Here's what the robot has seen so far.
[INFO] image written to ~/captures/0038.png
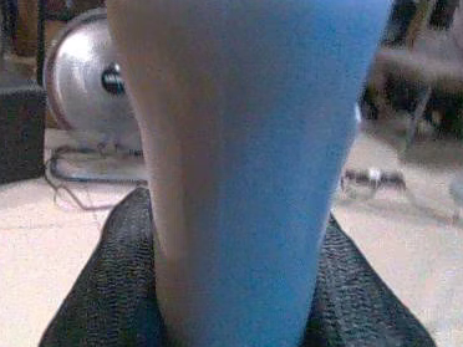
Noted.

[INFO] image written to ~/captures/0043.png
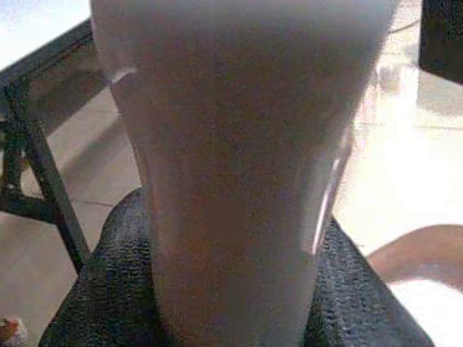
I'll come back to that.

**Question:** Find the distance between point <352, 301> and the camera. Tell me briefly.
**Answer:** Maybe 6.5 cm.

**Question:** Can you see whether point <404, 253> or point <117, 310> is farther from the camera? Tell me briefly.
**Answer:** It's point <404, 253>.

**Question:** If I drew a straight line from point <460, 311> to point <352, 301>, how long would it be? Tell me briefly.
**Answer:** Straight line: 52.8 cm.

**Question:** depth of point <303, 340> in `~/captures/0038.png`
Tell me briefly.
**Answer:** Maybe 6.7 cm.

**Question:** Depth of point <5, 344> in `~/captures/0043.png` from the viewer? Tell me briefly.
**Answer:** 102.5 cm from the camera.

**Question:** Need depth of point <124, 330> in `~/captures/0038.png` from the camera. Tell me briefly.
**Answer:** Its depth is about 5.7 cm.

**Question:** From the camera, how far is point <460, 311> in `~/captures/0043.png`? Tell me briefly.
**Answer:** It's about 53.3 cm away.

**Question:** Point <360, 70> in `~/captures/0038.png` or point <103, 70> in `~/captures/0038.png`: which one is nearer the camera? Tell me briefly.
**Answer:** Point <360, 70> in `~/captures/0038.png` is nearer.

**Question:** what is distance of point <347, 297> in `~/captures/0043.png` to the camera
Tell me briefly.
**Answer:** Approximately 6.5 cm.

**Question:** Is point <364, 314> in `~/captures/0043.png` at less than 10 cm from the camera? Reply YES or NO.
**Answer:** YES

